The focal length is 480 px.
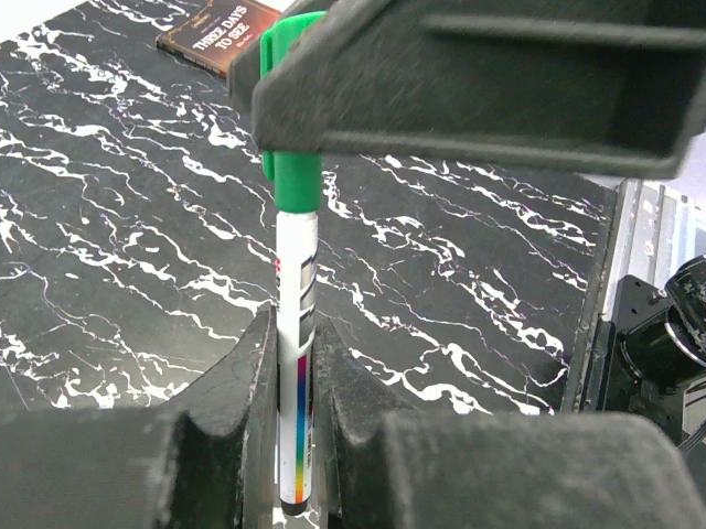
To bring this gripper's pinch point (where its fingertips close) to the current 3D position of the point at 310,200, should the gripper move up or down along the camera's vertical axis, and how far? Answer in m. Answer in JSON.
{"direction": "up", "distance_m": 0.035}

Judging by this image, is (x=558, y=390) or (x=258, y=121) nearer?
(x=258, y=121)

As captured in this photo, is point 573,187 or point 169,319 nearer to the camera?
point 169,319

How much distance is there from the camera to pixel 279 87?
82 mm

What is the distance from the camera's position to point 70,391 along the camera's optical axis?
12.64 inches

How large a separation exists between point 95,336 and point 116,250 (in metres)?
0.08

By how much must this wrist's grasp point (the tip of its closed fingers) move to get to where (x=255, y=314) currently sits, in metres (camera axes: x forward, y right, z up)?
(0.249, -0.065, -0.022)

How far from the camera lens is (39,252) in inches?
14.74

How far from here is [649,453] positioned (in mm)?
35

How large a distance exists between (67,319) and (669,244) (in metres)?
0.64

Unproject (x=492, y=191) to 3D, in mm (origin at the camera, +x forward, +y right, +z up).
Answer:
(571, 159, 85)

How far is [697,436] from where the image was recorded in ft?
1.33

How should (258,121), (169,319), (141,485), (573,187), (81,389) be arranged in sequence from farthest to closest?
1. (573,187)
2. (169,319)
3. (81,389)
4. (258,121)
5. (141,485)

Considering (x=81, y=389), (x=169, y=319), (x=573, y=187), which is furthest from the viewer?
(x=573, y=187)

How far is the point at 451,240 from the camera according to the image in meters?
0.51

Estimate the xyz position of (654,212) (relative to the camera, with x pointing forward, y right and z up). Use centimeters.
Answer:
(62.3, 36.8, 6.4)

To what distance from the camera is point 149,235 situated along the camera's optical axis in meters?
0.41

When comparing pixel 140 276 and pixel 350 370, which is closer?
pixel 350 370

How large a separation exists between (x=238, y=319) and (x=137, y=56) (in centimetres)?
37.6

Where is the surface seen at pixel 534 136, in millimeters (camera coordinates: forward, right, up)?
(98, 35, 25)

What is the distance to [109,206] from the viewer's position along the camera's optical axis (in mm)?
419

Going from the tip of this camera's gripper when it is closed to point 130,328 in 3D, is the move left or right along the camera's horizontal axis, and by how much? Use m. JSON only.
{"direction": "left", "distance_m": 0.158}

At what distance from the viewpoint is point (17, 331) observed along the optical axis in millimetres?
333

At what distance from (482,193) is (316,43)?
51.0cm

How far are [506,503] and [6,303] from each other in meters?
0.42

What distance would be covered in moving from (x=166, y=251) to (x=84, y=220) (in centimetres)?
8.0

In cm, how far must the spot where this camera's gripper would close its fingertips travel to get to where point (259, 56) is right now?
7.9
